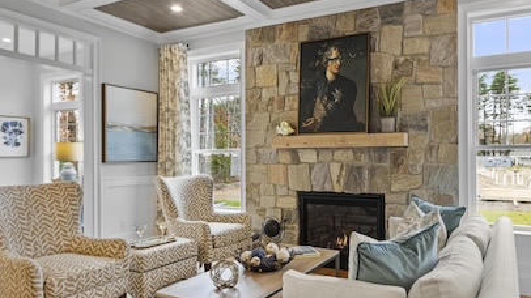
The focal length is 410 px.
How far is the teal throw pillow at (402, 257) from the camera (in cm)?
158.3
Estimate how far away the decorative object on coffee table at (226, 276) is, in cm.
239.6
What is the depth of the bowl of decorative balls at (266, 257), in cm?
274.8
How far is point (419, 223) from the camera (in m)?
2.531
